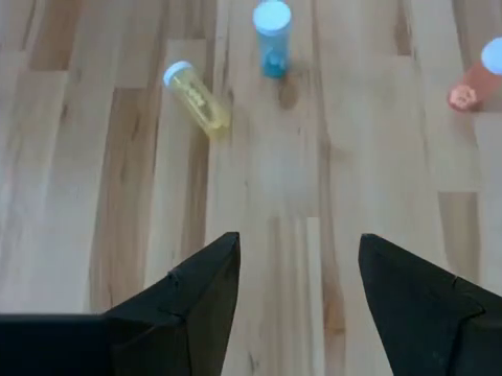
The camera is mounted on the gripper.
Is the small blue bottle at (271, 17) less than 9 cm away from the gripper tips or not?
No
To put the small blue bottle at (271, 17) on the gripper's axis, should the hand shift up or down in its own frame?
Up
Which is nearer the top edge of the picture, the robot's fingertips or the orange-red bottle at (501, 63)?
The orange-red bottle at (501, 63)
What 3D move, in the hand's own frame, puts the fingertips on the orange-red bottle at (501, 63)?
Right 14.2 cm; up 5.9 cm; forward 14.6 cm
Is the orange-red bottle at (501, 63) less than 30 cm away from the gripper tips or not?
Yes
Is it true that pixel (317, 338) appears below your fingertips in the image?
Yes
